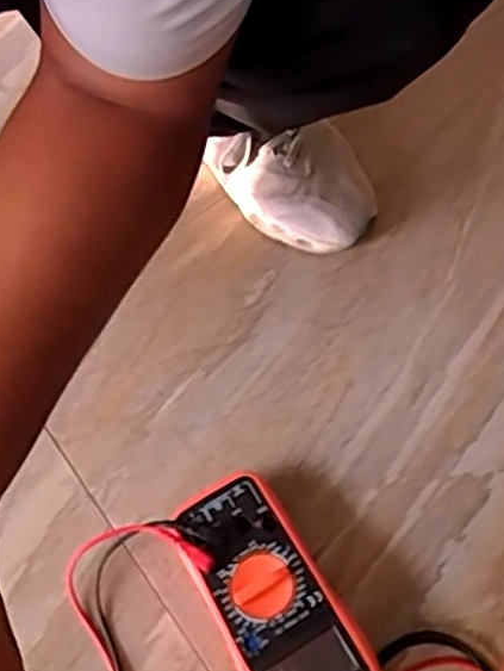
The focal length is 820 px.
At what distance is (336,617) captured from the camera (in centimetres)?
55.5

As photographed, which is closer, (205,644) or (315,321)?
(205,644)

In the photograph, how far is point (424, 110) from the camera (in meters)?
0.74

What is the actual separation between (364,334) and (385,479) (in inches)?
4.69

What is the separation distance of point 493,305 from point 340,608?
266mm

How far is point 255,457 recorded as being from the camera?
0.64m

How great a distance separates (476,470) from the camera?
24.61 inches

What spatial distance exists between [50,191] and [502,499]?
0.42 metres

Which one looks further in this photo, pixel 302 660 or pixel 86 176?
pixel 302 660

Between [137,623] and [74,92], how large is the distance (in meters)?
0.40

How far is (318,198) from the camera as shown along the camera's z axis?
65.8 cm

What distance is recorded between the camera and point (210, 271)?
68.9cm

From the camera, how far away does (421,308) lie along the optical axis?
2.184 feet

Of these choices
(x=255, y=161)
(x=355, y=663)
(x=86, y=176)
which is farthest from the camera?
(x=255, y=161)

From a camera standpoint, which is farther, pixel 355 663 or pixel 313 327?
pixel 313 327

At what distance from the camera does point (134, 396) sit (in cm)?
66.2

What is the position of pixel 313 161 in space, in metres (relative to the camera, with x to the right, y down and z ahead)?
(0.051, -0.142, 0.661)

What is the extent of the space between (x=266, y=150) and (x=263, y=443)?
0.767ft

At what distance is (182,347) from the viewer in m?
0.67

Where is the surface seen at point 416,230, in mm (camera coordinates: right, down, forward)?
(140, -90, 690)

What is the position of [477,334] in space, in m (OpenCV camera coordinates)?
(0.181, -0.001, 0.654)

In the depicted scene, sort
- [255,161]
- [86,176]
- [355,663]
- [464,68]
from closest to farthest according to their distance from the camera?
[86,176] → [355,663] → [255,161] → [464,68]

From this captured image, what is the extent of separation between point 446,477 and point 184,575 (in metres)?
0.21
